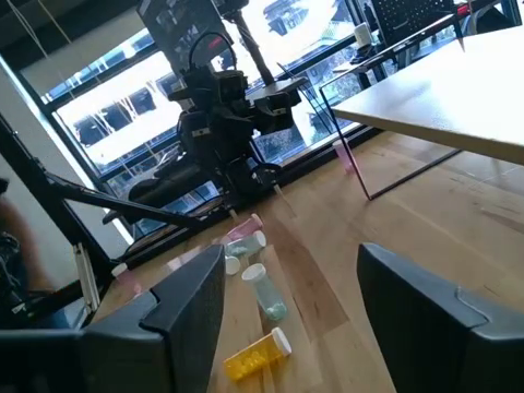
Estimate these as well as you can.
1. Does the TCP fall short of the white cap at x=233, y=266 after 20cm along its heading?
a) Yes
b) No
a)
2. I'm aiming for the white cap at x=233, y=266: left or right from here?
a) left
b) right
a)
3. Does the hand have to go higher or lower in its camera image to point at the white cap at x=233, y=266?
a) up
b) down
b)
